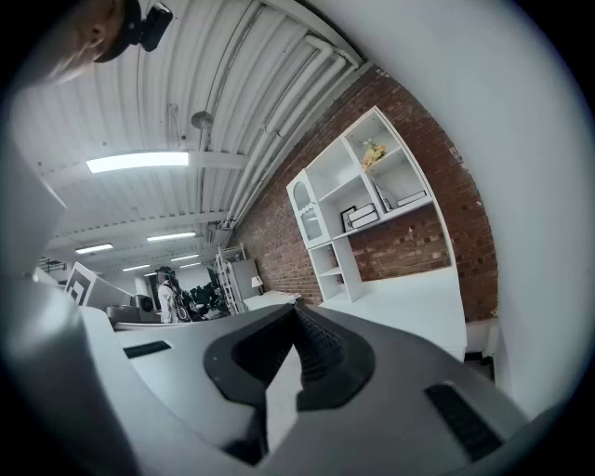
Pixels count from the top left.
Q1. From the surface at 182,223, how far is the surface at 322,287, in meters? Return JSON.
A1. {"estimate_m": 3.4}

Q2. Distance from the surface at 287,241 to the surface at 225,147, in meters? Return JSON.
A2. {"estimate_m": 1.7}

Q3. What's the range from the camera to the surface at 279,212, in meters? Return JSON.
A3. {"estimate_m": 2.1}

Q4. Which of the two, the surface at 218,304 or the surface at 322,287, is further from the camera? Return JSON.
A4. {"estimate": "surface at 218,304"}

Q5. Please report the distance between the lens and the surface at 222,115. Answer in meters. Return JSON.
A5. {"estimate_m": 1.2}

